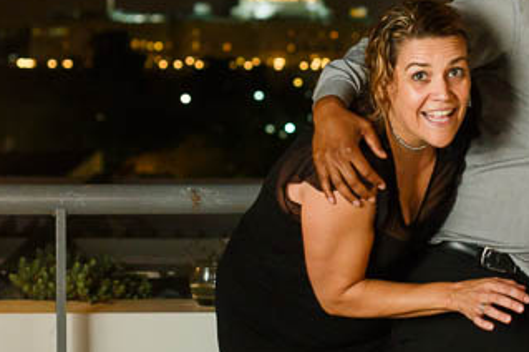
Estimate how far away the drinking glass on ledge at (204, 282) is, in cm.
328.9
